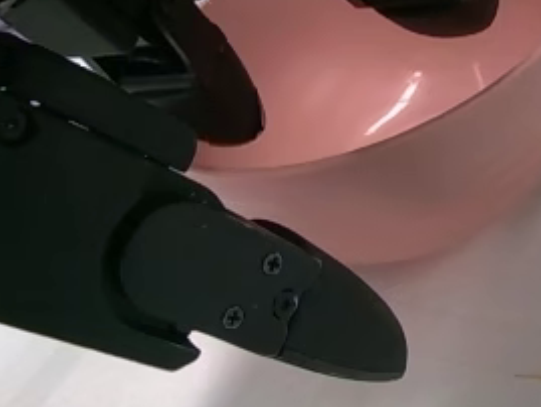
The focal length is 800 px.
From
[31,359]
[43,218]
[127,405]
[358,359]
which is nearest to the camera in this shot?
[43,218]

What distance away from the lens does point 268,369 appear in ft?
0.650

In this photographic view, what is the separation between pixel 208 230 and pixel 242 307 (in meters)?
0.012

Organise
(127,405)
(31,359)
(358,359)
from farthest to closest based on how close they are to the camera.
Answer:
(31,359)
(127,405)
(358,359)

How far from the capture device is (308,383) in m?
0.190

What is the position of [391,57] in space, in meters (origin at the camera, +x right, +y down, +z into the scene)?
(0.039, -0.047, 0.251)

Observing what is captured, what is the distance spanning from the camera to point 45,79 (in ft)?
0.332

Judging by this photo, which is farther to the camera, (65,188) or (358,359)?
(358,359)

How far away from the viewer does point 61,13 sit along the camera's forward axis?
5.12 inches

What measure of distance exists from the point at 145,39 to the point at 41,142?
5.3cm

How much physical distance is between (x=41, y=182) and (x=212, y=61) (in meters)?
0.066

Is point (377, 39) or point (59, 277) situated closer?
point (59, 277)

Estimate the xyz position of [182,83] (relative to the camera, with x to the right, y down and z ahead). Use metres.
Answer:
(-0.016, -0.022, 0.149)

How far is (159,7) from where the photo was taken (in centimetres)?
13.9

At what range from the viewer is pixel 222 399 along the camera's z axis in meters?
0.198

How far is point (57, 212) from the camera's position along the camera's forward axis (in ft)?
0.309

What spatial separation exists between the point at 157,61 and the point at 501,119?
0.067 metres

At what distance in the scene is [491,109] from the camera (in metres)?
0.149

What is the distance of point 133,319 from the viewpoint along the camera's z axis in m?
0.104

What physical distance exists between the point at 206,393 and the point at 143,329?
10.1cm

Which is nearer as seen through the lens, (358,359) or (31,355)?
(358,359)

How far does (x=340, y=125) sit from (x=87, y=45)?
0.124 meters

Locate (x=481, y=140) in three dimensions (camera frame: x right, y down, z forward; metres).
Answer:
(0.042, -0.012, 0.154)
